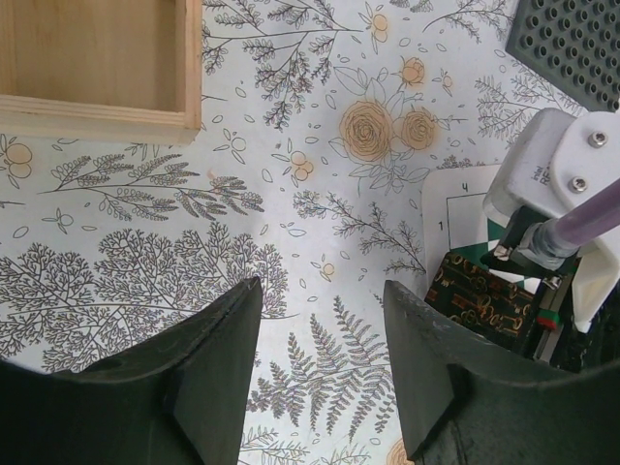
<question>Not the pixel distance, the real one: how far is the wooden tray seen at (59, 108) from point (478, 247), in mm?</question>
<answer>274 mm</answer>
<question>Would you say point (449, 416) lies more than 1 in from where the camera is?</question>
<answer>yes</answer>
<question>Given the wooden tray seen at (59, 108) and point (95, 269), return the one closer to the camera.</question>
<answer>the wooden tray seen at (59, 108)</answer>
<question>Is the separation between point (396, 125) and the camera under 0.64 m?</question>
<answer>yes</answer>
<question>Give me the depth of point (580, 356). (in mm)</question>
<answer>173 mm</answer>
